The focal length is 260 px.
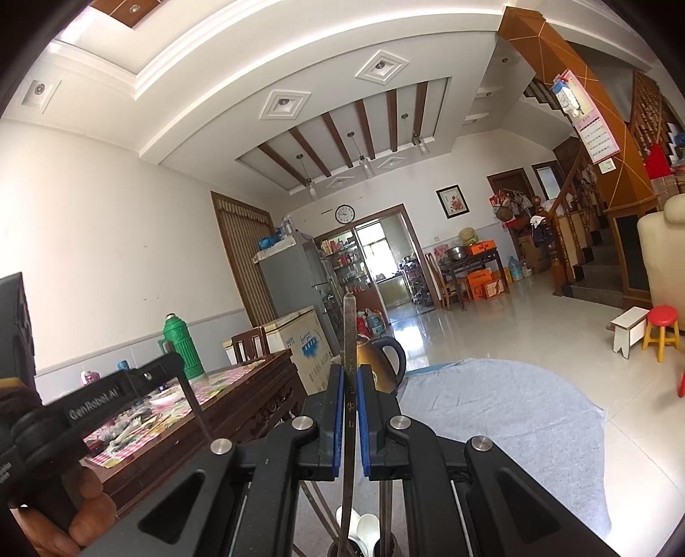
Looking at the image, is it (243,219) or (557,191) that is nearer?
(243,219)

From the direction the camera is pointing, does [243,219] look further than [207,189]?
Yes

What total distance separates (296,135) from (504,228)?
3965 mm

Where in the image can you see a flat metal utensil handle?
(349, 326)

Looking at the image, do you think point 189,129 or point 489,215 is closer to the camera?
point 189,129

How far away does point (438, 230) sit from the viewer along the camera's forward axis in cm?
450.5

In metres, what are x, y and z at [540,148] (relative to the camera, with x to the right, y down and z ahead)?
(4.122, -3.287, 3.753)

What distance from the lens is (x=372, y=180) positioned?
4.58 meters

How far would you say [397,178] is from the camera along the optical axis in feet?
14.75

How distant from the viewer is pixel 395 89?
6.824 feet

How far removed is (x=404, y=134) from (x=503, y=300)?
2865 millimetres

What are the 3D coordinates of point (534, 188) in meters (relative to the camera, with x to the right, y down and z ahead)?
(3.813, -2.312, 3.985)

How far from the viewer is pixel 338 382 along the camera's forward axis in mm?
108

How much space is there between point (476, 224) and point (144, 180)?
5005mm

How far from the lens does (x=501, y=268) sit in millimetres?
3700

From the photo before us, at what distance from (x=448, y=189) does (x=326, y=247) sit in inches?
102.49

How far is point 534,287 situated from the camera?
321.4 centimetres

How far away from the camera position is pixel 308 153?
3.04 meters
